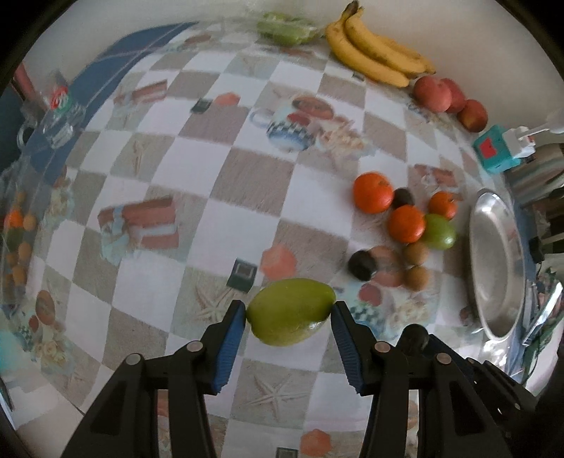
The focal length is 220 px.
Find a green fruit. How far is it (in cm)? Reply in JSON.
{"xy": [290, 309], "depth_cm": 11.5}
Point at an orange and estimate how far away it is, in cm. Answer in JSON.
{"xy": [373, 191], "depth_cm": 18.0}
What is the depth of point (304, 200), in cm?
19.9
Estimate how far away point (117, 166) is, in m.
0.176
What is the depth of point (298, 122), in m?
0.217
